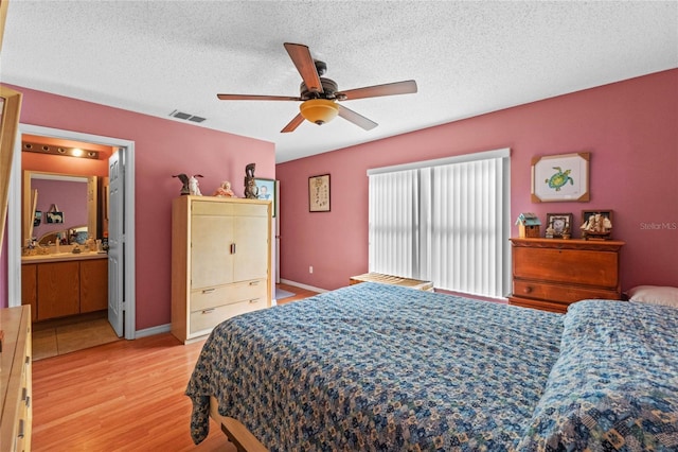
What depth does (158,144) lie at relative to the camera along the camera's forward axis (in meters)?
3.43

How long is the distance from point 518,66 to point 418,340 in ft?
7.02

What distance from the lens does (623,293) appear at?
2.50m

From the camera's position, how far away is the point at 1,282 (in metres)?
2.57

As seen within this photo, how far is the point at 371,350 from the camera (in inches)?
54.2

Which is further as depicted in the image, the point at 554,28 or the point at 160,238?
the point at 160,238

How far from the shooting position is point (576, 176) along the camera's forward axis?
2.75 m

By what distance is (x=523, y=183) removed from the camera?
3.09 metres

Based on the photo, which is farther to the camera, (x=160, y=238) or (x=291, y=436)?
(x=160, y=238)

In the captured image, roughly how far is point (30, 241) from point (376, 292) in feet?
14.1

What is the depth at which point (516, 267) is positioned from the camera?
8.92 ft

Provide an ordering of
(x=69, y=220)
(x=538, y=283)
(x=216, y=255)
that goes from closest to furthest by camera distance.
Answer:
(x=538, y=283), (x=216, y=255), (x=69, y=220)

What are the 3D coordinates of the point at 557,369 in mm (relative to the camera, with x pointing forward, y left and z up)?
(1028, -727, -477)

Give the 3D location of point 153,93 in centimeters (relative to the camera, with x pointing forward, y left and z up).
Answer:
(280, 168, 119)

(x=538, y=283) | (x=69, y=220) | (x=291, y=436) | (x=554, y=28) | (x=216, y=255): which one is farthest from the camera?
(x=69, y=220)

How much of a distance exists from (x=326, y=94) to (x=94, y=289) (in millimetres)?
3845

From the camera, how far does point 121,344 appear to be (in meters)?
3.16

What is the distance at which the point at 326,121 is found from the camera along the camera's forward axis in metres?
2.08

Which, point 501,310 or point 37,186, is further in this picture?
point 37,186

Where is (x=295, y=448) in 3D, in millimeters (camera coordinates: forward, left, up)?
(1205, 171, -864)

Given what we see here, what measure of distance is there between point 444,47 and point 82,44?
2.37 m

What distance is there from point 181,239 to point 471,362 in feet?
9.84

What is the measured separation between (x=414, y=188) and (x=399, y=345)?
2828mm
